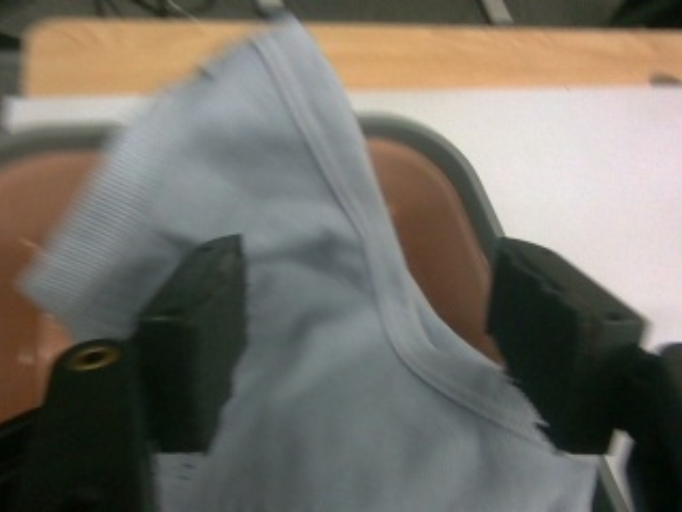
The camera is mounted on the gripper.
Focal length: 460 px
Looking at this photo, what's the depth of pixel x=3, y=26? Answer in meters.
around 1.090 meters
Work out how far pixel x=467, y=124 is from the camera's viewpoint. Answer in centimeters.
around 33.7 centimeters
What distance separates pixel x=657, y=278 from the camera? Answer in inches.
around 12.1 inches
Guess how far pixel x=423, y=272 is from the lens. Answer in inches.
around 9.1 inches
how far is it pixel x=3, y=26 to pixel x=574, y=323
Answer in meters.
around 1.446 meters
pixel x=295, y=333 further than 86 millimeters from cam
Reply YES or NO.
YES
